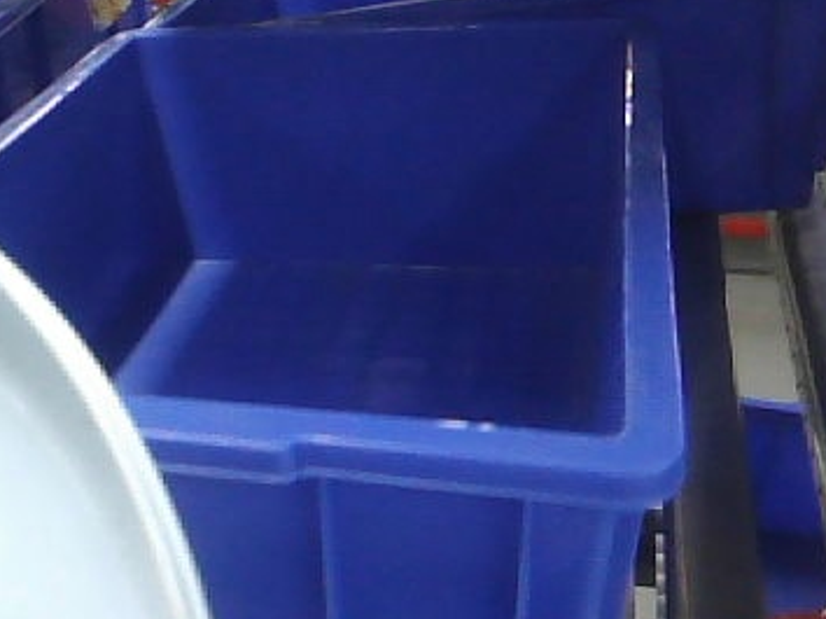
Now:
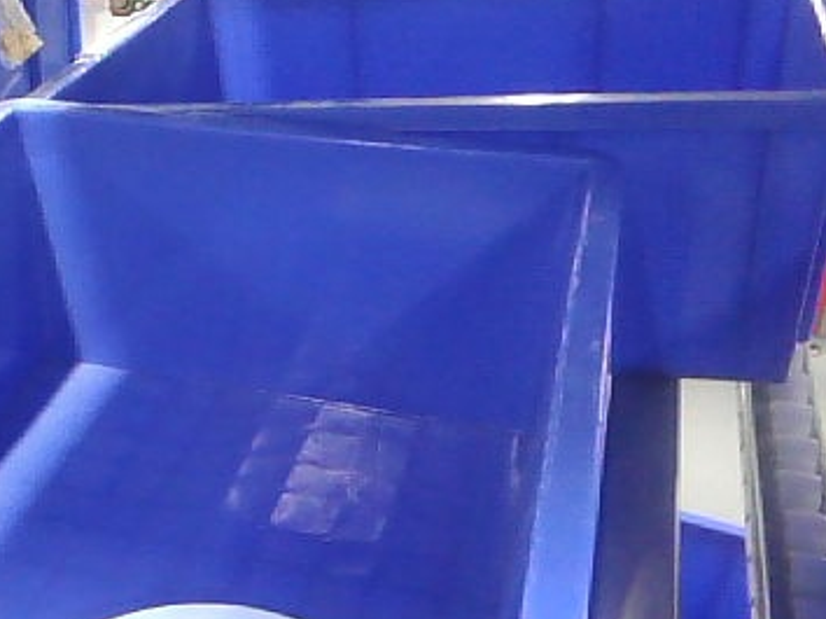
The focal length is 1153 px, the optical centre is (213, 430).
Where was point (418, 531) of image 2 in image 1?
[506, 348]
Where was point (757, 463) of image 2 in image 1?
[793, 275]
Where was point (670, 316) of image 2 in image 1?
[707, 158]
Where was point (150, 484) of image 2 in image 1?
[272, 338]
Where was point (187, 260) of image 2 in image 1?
[285, 154]
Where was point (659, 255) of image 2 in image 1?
[692, 104]
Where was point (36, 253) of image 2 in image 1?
[154, 163]
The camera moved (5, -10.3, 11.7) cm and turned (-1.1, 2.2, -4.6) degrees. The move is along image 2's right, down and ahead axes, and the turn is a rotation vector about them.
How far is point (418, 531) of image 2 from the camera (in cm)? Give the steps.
In image 1: (506, 348)
Lens distortion: small
Without the rotation = (506, 348) rotated by (1.1, -2.2, 4.6) degrees = (466, 348)
Parallax in y = 348 - 531 = -183 px
Pixels from centre = 348 - 430 = -82 px
Depth = (focal length · move down - pixels from centre · move ahead) / parallax = (1153 · (-10.3) - (-82) · 11.7) / (-183) = (-11875.9 - (-959.4)) / (-183) = -10916.5 / (-183) = 59.7 cm
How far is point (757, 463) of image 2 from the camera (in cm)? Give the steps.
In image 1: (793, 275)
Lens distortion: small
Without the rotation = (793, 275) rotated by (1.1, -2.2, 4.6) degrees = (751, 300)
Parallax in y = 300 - 463 = -163 px
Pixels from centre = 300 - 430 = -130 px
Depth = (focal length · move down - pixels from centre · move ahead) / parallax = (1153 · (-10.3) - (-130) · 11.7) / (-163) = (-11875.9 - (-1521)) / (-163) = -10354.9 / (-163) = 63.5 cm
